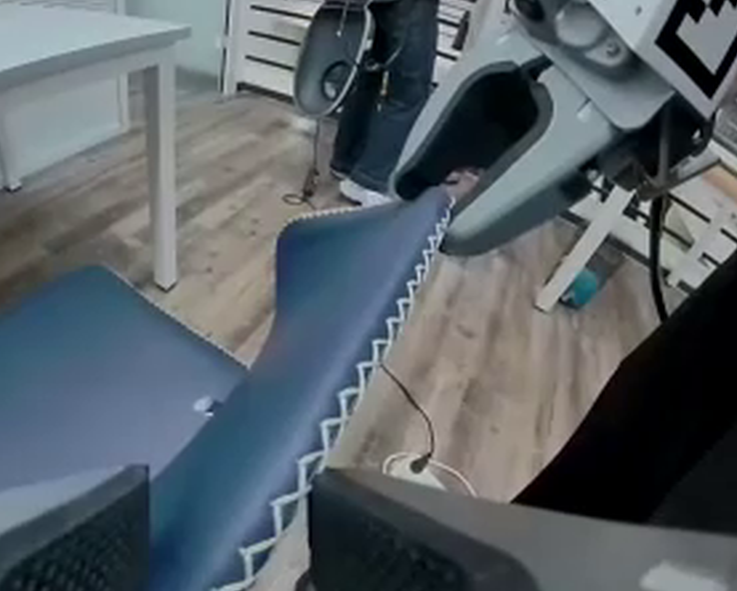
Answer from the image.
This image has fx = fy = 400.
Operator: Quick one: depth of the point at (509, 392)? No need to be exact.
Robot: Approximately 1.28 metres.
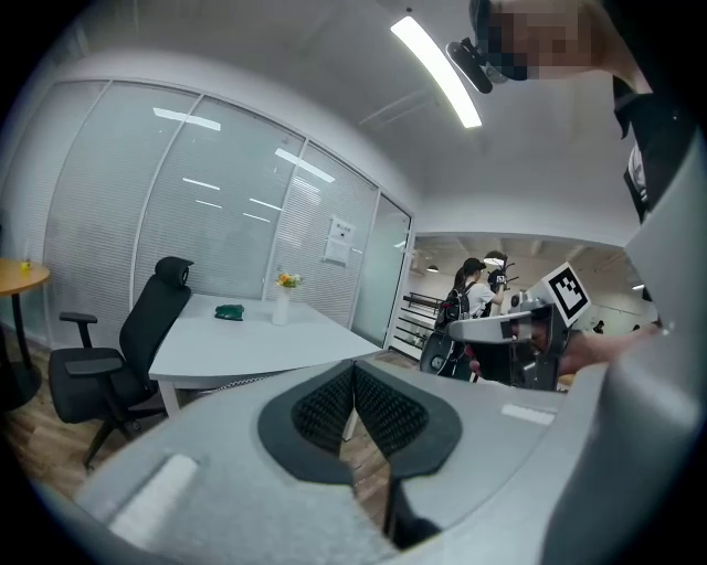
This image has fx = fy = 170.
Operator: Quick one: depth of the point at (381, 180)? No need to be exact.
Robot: Approximately 2.13 metres.
